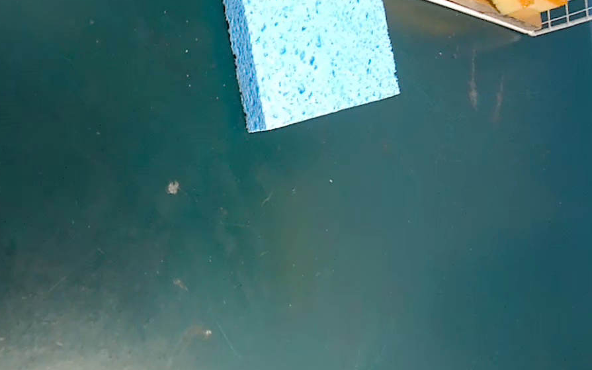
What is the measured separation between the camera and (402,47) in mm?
332

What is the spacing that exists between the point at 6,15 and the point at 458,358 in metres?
0.350

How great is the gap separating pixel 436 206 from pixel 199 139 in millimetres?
208

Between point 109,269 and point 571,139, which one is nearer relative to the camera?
point 109,269

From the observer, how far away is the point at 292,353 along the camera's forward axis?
238 mm

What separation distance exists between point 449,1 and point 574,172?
28.5 centimetres

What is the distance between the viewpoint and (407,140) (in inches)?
12.97

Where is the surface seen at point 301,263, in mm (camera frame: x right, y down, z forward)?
(0, 38, 246)

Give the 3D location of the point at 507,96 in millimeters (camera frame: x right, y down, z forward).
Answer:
(173, -73, 455)

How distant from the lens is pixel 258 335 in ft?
0.724

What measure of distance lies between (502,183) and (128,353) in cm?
35.6

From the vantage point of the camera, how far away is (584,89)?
2.030ft

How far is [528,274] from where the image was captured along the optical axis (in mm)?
466

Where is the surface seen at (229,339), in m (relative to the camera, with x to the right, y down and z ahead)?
(-0.031, 0.065, 0.207)

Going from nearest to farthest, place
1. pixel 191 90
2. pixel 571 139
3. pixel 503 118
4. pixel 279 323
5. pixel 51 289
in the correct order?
pixel 51 289 < pixel 191 90 < pixel 279 323 < pixel 503 118 < pixel 571 139

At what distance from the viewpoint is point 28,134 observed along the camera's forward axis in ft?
0.454

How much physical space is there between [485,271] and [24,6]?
371mm

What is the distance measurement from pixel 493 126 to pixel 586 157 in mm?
229

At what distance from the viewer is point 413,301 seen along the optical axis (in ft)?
1.062

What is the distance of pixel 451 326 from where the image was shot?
0.358 m

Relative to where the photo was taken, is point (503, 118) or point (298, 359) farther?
point (503, 118)

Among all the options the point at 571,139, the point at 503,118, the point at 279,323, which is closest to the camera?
the point at 279,323

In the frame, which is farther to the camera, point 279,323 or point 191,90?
point 279,323
